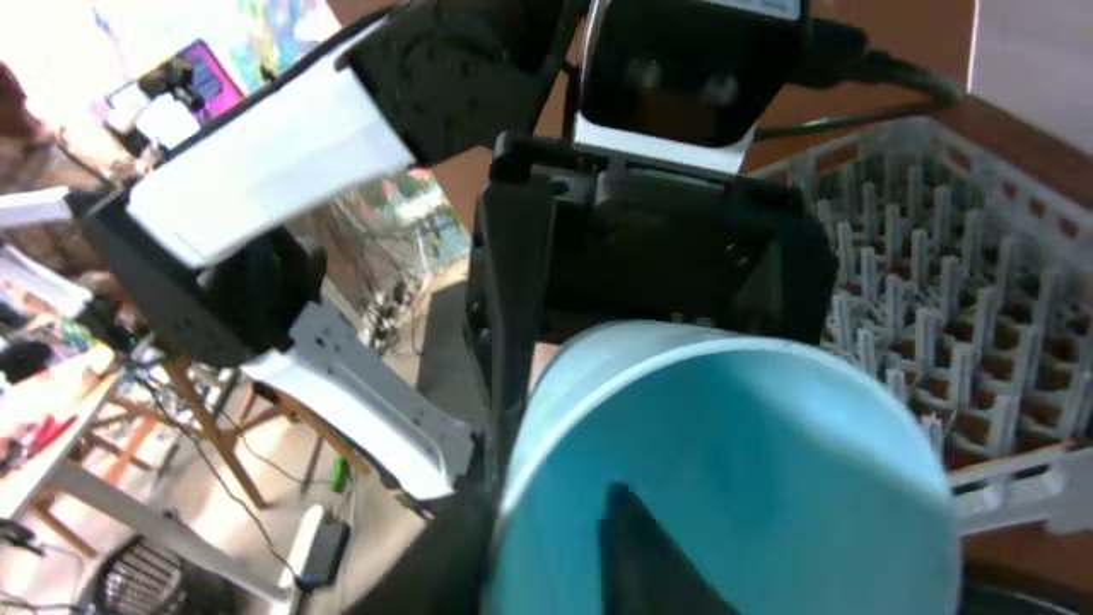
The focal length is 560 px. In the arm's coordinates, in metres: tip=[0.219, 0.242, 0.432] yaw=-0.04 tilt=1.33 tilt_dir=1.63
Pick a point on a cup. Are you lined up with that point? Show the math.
Cup: pixel (735, 479)
Where the gripper would land if lowered vertically: (540, 510)
Gap right in the image ≈ 0.033 m
Gap up in the image ≈ 0.026 m
Image right, in the arm's axes = (cos(yaw), sin(yaw)) = (cos(-0.04), sin(-0.04)) = (0.999, -0.040)
Image up, in the arm's axes = (-sin(yaw), cos(yaw)) = (0.040, 0.999)
Move = gap right · image right + gap up · image up = 0.033 · (0.999, -0.040) + 0.026 · (0.040, 0.999) = (0.034, 0.025) m
Goal = tip + move = (0.219, 0.242) + (0.034, 0.025) = (0.253, 0.267) m
Distance to move = √(0.034² + 0.025²) = 0.042 m
Lined up (within 0.02 m)? 0.042 ≥ 0.02, so no
